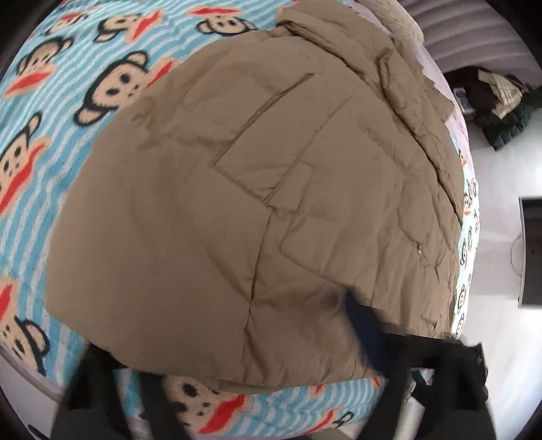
Question: Distance of the tan quilted jacket seen at (257, 189) from the lens?
A: 235 millimetres
B: 23 millimetres
C: 108 millimetres
D: 50 millimetres
Answer: C

Question: Distance of the point at (340, 304) from the lens?
A: 361 millimetres
B: 124 millimetres
C: 212 millimetres
Answer: B

Question: Distance of the point at (340, 283) from the lens?
A: 247 millimetres
B: 485 millimetres
C: 126 millimetres
Answer: C

Question: Distance of the point at (331, 173) from the lens?
A: 282 millimetres
B: 1308 millimetres
C: 131 millimetres
D: 607 millimetres
Answer: C

Question: Distance of the point at (399, 215) from the lens?
A: 979 millimetres
B: 166 millimetres
C: 542 millimetres
D: 300 millimetres
Answer: B

Question: Distance of the point at (390, 175) from the lens?
A: 250 millimetres
B: 164 millimetres
C: 108 millimetres
Answer: B

Question: Camera-to-point at (237, 164) range?
A: 443 millimetres
B: 216 millimetres
C: 106 millimetres
D: 52 millimetres
Answer: C

Question: How far into the scene is the point at (362, 181), counting from the camera?
A: 144 millimetres
B: 91 millimetres
C: 227 millimetres
Answer: A

